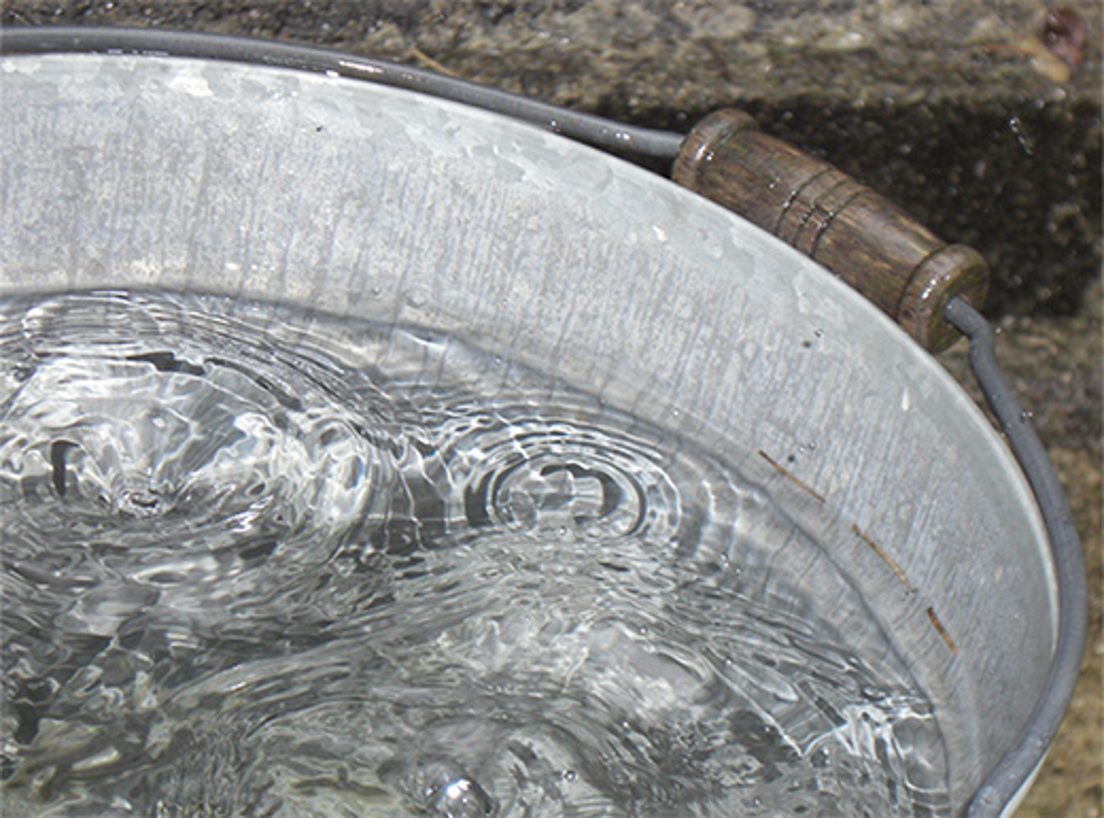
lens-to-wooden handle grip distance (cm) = 54
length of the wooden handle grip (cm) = 9
